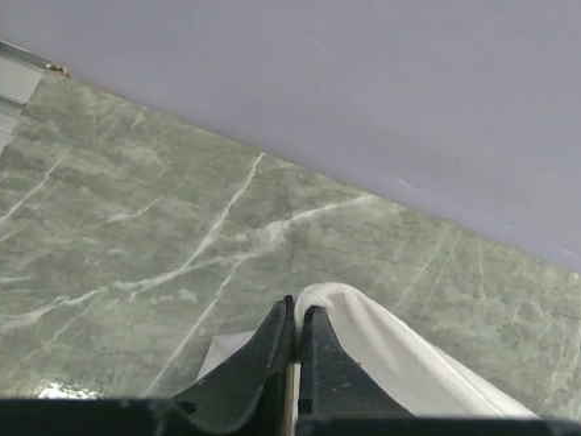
Operator: How far does the camera sit from the spot at pixel (198, 185)? Tell me briefly.
Robot: Close to 27.0 centimeters.
Operator: What distance is the spot at pixel (148, 38) from the camera at? Tell me briefly.
Robot: Maybe 24.8 centimeters.
Operator: Along the viewing direction, how far away is the spot at pixel (133, 356)? Tell me briefly.
Robot: About 23.3 centimeters.
